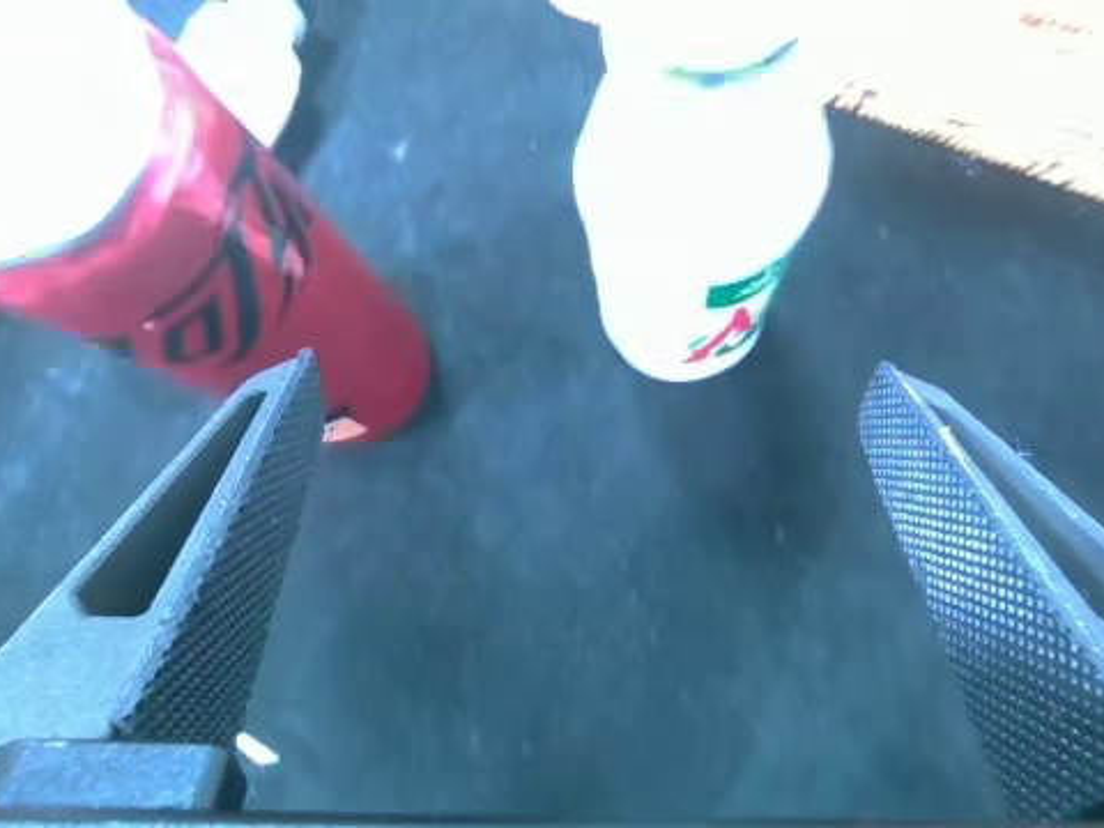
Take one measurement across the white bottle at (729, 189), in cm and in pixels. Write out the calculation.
True size ~ 5.1 cm
Edge pixels: (576, 193), (827, 188)
Apparent size = sqrt((827 - 576)**2 + (193 - 188)**2) = 251 px
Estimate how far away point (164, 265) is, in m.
0.126
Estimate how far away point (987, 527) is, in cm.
9.5
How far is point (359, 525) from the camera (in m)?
0.247
